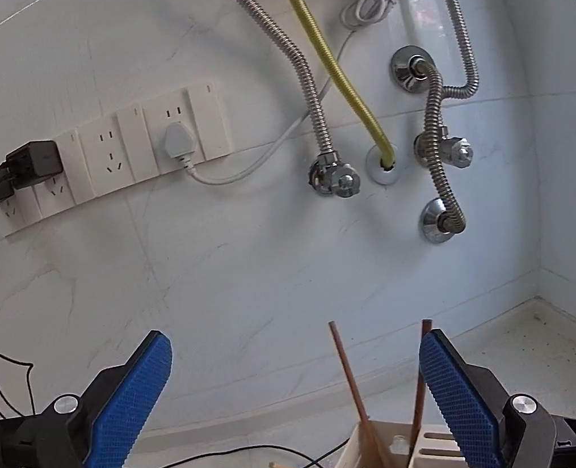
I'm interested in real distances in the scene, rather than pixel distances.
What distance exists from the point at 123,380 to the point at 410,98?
43.8 centimetres

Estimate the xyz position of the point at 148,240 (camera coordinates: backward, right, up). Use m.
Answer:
(-0.401, -0.169, -0.007)

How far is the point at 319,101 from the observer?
0.367m

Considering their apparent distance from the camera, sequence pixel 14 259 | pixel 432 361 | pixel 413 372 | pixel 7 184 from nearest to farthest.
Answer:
1. pixel 432 361
2. pixel 7 184
3. pixel 14 259
4. pixel 413 372

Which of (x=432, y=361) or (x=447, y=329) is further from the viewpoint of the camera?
(x=447, y=329)

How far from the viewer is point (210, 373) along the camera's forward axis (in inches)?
18.11

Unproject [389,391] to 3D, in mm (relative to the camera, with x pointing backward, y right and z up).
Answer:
(-495, 159, -248)

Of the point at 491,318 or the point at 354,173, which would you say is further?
the point at 491,318

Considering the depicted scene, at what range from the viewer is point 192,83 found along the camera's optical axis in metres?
0.362

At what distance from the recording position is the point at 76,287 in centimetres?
40.0

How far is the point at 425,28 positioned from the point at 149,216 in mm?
433

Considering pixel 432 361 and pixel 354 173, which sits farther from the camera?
pixel 354 173

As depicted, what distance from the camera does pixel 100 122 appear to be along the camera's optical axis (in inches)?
13.83

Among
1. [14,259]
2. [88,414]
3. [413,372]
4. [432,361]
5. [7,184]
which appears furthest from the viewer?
[413,372]

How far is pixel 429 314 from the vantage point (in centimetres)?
49.2

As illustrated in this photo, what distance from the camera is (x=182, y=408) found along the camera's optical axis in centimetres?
46.8

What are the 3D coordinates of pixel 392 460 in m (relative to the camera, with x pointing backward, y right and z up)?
(-0.258, 0.094, -0.205)

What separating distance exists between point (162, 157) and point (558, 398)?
61.8 centimetres

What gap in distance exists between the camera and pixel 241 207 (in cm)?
40.9

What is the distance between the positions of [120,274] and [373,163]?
34.8 cm

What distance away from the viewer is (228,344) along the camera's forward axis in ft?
1.485

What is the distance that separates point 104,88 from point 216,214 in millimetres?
210

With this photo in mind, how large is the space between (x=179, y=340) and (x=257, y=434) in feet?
0.647
